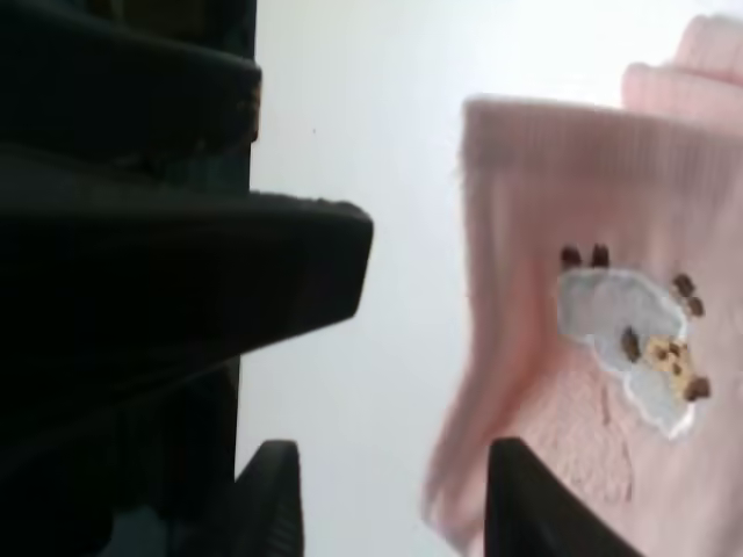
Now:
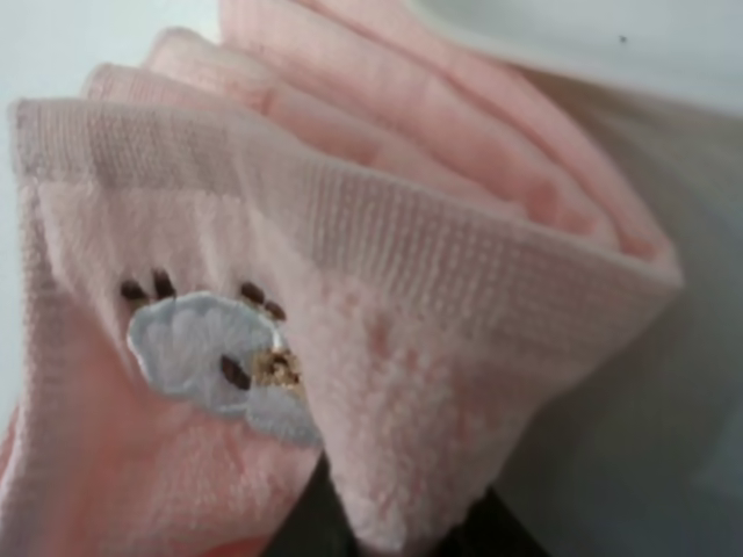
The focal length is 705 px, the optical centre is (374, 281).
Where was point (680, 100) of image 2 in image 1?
out of view
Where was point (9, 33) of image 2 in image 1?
[388, 120]
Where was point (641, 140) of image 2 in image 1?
out of view
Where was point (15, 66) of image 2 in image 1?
[395, 147]
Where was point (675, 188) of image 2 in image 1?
out of view
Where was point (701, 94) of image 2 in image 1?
out of view
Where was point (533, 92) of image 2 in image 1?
out of view
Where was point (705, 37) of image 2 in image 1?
out of view
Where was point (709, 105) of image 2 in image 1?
out of view
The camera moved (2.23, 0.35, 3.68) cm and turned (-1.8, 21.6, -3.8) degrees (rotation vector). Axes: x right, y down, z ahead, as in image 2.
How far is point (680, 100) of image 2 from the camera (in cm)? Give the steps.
In image 1: out of view, so can't triangulate
Depth by eye ≈ 9.7 cm
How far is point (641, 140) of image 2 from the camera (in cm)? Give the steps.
In image 1: out of view, so can't triangulate
Depth by eye ≈ 10.0 cm
